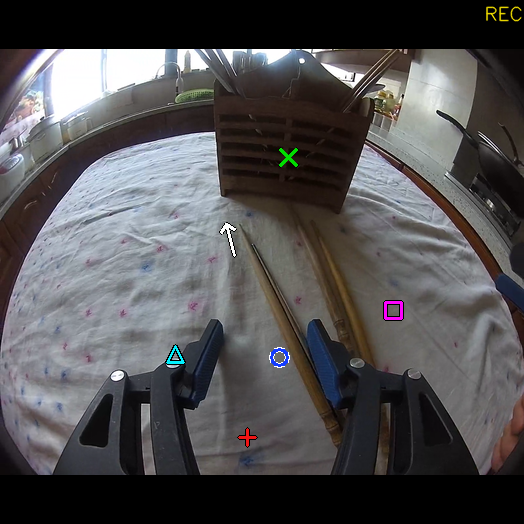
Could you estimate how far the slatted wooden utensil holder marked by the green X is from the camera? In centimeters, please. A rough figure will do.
19 cm.
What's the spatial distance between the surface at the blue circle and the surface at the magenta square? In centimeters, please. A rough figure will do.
11 cm.
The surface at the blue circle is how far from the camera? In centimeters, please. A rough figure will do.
13 cm.
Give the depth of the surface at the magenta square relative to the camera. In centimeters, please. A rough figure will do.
15 cm.
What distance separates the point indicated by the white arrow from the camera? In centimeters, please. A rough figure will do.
20 cm.
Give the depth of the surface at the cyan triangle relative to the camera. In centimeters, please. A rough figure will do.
12 cm.
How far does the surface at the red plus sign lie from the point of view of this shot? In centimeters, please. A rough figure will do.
9 cm.
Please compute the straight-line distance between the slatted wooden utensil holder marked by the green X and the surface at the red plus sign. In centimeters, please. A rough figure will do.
24 cm.
